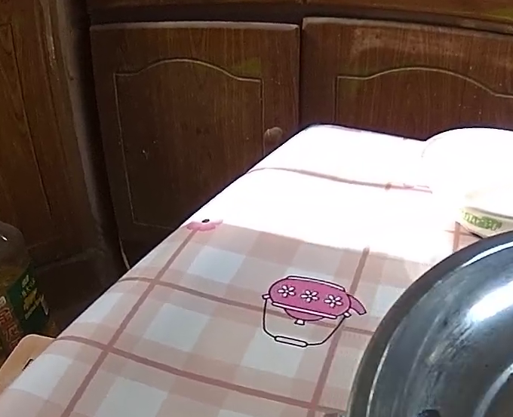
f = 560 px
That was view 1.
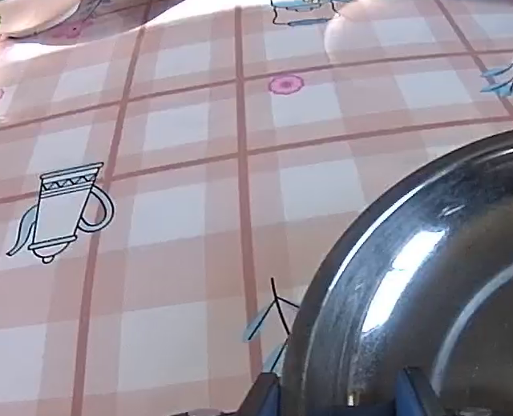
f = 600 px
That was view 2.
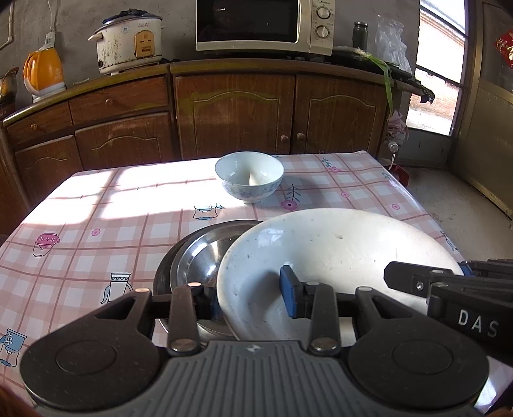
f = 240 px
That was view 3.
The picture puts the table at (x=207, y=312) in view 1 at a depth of 36.6 cm.
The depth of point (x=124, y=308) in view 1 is 36.8 cm.
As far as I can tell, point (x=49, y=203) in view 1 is 98.1 cm from the camera.
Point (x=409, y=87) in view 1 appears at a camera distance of 74.5 cm.
